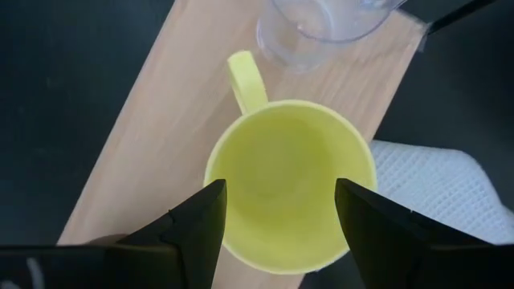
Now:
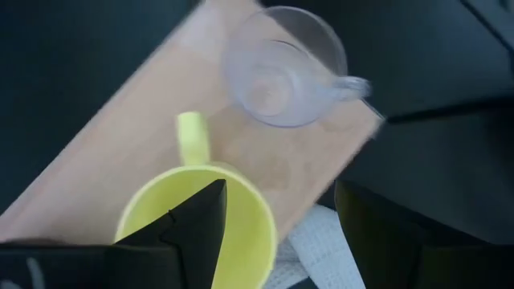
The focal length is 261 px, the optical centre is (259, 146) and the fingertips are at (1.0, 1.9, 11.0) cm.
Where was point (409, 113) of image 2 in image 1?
[455, 10]
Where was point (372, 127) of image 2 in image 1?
[416, 38]
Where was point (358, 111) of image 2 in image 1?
[399, 24]
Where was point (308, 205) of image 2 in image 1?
[369, 139]
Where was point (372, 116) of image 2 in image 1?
[414, 26]
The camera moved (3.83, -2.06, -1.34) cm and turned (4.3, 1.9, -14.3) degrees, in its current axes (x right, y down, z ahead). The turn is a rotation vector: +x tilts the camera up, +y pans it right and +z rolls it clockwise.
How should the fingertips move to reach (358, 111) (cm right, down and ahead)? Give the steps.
Match in image 1: (399, 24)
Lens distortion: small
With the camera's turn undone = (399, 24) rotated by (-4.3, -1.9, 14.3) degrees = (407, 84)
Shift in x = 407 − 358 = 49 px
Pixels from centre = 407 − 259 = 148 px
Depth = (focal length × move right − pixels from centre × move ahead) / shift = (261 × 3.83 − 148 × (-1.34)) / 49 = (999.63 − (-198.32)) / 49 = 1197.95 / 49 = 24.4 cm
Right of the camera ≈ 9.4 cm
Down from the camera ≈ -3.4 cm
From the fingertips = (right, down, depth) − fingertips = (9.4, -3.4, 24.4) − (1.0, 1.9, 11.0) = (8.4, -5.3, 13.4) cm
Between the fingers? no
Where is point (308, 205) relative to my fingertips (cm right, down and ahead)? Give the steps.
Match in image 1: (369, 139)
Lens distortion: small
With the camera's turn undone = (369, 139) rotated by (-4.3, -1.9, 14.3) degrees = (355, 184)
Shift in x = 355 − 308 = 47 px
Pixels from centre = 355 − 259 = 96 px
Depth = (focal length × move right − pixels from centre × move ahead) / shift = (261 × 3.83 − 96 × (-1.34)) / 47 = (999.63 − (-128.64)) / 47 = 1128.27 / 47 = 24.0 cm
Right of the camera = (x − centre x) × depth / focal length = (308 − 259) × 24.0 / 261 = 4.5 cm
Down from the camera = (y − centre y) × depth / focal length = (205 − 146) × 24.0 / 261 = 5.4 cm
From the fingertips = (right, down, depth) − fingertips = (4.5, 5.4, 24.0) − (1.0, 1.9, 11.0) = (3.5, 3.5, 13.0) cm
Between the fingers? no
